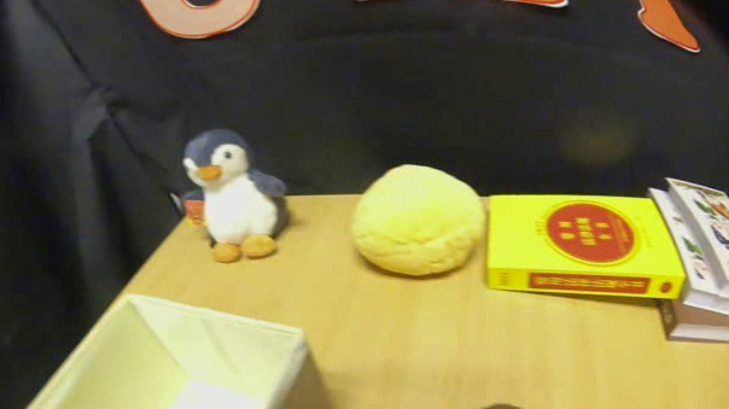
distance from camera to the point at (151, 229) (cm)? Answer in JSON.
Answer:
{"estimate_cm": 96.0}
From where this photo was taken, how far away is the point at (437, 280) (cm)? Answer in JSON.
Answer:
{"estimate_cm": 50.6}
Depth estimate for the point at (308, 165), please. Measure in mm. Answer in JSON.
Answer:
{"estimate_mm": 825}
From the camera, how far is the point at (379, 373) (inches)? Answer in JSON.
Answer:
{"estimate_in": 15.4}
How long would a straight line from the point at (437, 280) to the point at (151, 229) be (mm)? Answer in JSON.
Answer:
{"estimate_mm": 808}
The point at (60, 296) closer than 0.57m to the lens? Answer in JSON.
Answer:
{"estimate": false}
